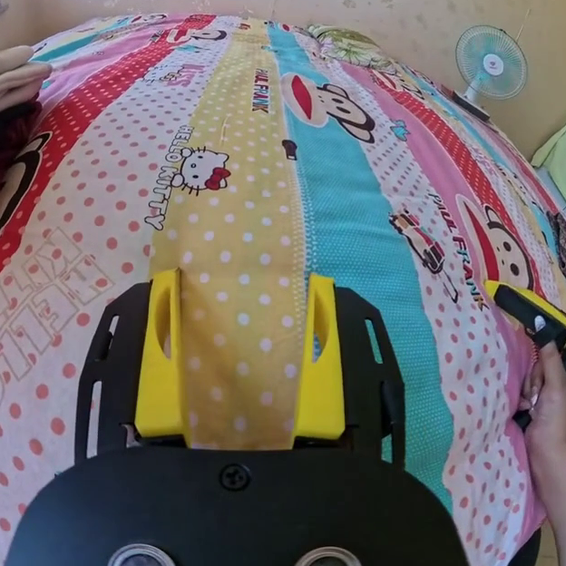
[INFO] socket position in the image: Not visible.
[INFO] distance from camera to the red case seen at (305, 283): Not found.
